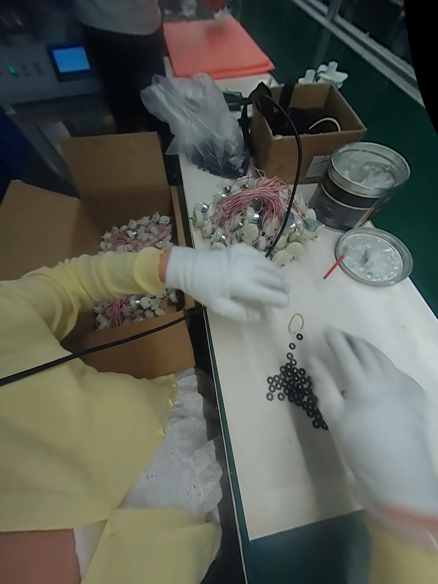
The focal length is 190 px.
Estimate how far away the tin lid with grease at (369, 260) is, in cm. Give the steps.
Edge pixels: (335, 257), (411, 257)
Actual span: about 15.3 cm
Span in pixels = 411 - 335 = 76 px
Distance from the camera = focal length * actual span / span in pixels = 190 * 15.3 / 76 = 38.2 cm
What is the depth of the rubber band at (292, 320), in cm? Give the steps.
Edge pixels: (296, 313), (296, 333)
Actual span: about 3.6 cm
Span in pixels = 333 - 313 = 20 px
Distance from the camera = focal length * actual span / span in pixels = 190 * 3.6 / 20 = 34.2 cm
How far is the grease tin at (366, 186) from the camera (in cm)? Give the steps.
Edge pixels: (389, 148), (318, 221)
Actual span: about 20.9 cm
Span in pixels = sqrt((389 - 318)^2 + (221 - 148)^2) = 102 px
Distance from the camera = focal length * actual span / span in pixels = 190 * 20.9 / 102 = 38.9 cm
